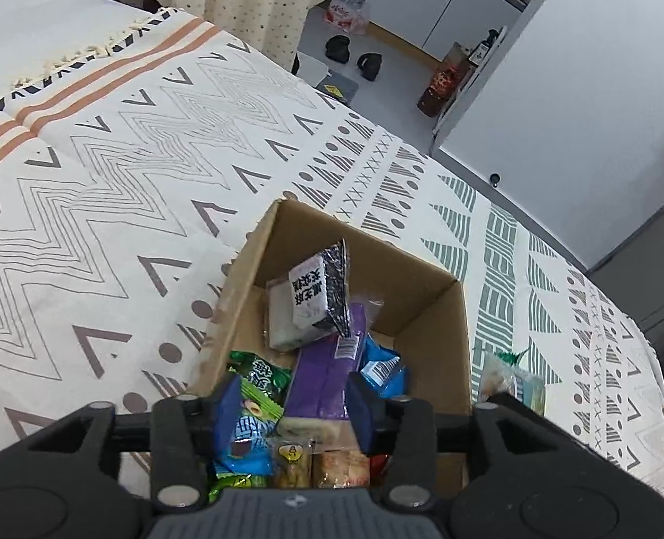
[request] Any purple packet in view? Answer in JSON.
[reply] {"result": true}
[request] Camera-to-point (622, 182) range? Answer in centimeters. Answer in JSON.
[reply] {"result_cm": 124.4}
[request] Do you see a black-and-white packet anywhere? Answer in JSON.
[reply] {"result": true}
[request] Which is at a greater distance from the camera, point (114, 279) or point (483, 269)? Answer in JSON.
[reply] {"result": "point (483, 269)"}
